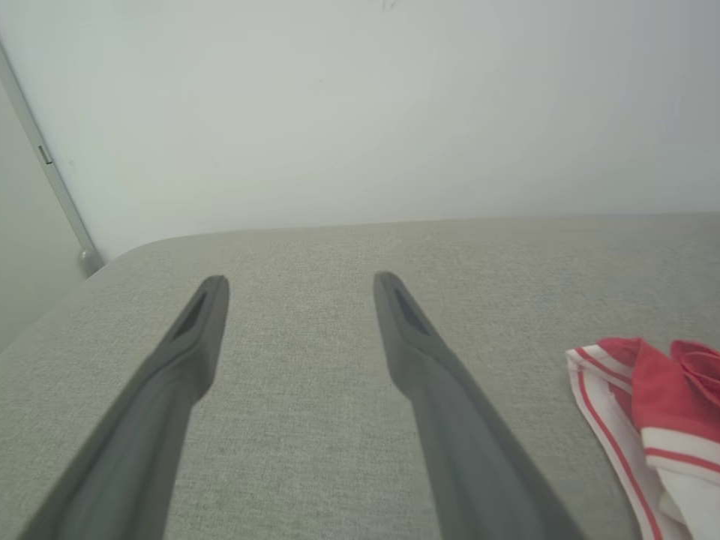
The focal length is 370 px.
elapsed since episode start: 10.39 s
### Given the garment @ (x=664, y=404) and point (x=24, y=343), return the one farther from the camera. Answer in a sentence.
The more distant is point (x=24, y=343).

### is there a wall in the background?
Yes, there's a pale wall behind the grey surface.

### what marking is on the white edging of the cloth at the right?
It has a thin red stripe running along it.

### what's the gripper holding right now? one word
Nothing

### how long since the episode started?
It's been 10.39 s since the episode started.

